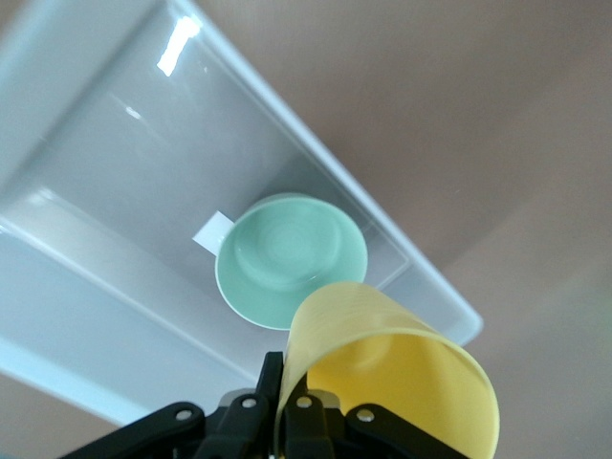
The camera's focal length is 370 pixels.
Is the spot at pixel x=342, y=246 less than 15 centimeters from the camera?
A. No
B. Yes
A
From the camera's viewpoint, is the spot at pixel x=348, y=382 closer in than the spot at pixel x=160, y=62?
A. Yes
B. No
A
Judging by depth only, is the spot at pixel x=215, y=426 nearer to the viewer than the spot at pixel x=579, y=381?
A. Yes
B. No
A
I'd like the distance from the camera to the spot at pixel x=394, y=186.
A. 65.6 centimeters
B. 32.0 centimeters
C. 134.7 centimeters
B
